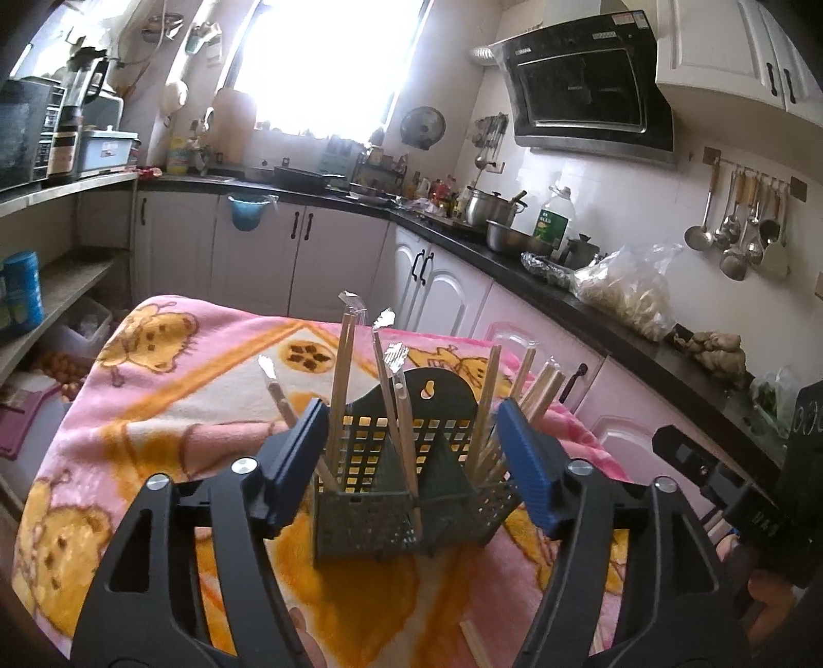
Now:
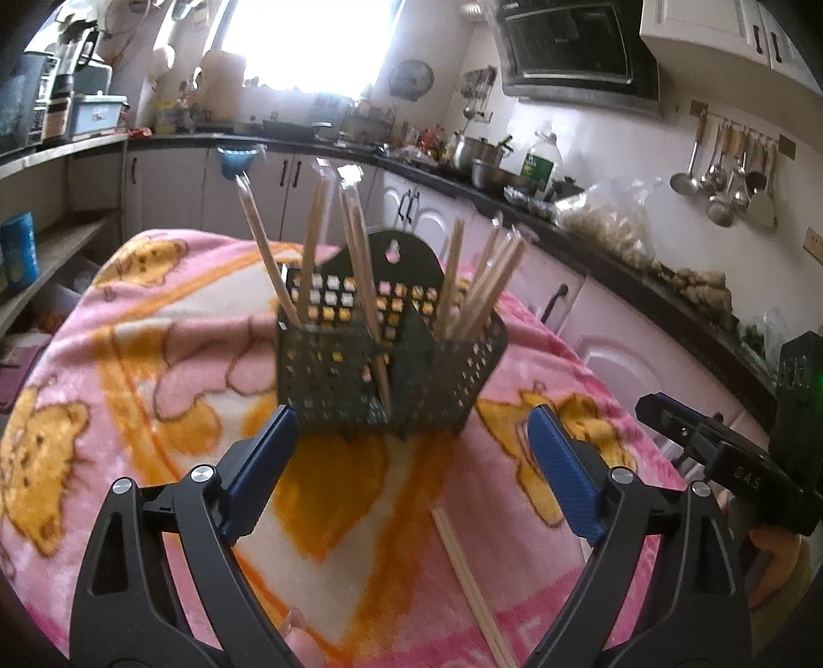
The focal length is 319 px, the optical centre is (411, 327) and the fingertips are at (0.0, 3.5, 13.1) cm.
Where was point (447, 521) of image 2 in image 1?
[474, 631]
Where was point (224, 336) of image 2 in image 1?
[244, 447]
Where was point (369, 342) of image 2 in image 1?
[407, 500]
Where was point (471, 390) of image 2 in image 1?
[500, 514]
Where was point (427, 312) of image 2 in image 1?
[458, 440]
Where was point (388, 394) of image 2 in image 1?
[420, 527]
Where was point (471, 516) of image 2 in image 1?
[495, 621]
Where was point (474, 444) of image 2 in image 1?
[498, 554]
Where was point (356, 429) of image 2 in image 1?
[388, 554]
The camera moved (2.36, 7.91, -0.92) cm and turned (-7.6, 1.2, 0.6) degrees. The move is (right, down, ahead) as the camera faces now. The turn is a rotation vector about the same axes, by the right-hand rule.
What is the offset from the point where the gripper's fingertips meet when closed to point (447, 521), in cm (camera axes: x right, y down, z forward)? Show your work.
Same point in image 1: (474, 631)
Lens distortion: too large to triangulate
Depth ≈ 21.2 cm
Right of the camera ≈ 2.8 cm
Down from the camera ≈ 15.0 cm
Offset = (right, down, depth) - fingertips = (2.8, 15.0, 21.2) - (0.0, 3.5, 13.1) = (2.8, 11.5, 8.1) cm
Is that point where the fingertips would close? no
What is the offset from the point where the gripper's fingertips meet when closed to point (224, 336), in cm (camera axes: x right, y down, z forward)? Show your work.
Same point in image 1: (244, 447)
Lens distortion: too large to triangulate
Depth ≈ 30.0 cm
Right of the camera ≈ -20.1 cm
Down from the camera ≈ 0.9 cm
Offset = (right, down, depth) - fingertips = (-20.1, 0.9, 30.0) - (0.0, 3.5, 13.1) = (-20.1, -2.6, 16.9) cm
Is that point where the fingertips would close? no
